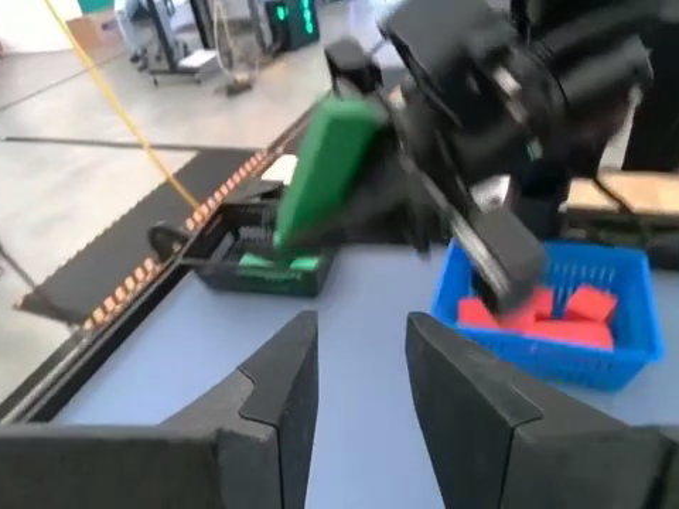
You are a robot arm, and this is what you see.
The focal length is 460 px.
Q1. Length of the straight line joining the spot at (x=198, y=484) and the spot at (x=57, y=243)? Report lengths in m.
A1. Around 2.69 metres.

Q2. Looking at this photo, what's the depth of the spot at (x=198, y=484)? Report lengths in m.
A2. Around 0.04 metres.

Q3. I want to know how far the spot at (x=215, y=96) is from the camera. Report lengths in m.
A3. Around 3.83 metres.

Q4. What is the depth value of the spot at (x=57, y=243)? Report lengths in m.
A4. Around 2.30 metres.

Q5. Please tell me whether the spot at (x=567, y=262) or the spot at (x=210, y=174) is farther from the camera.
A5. The spot at (x=210, y=174).

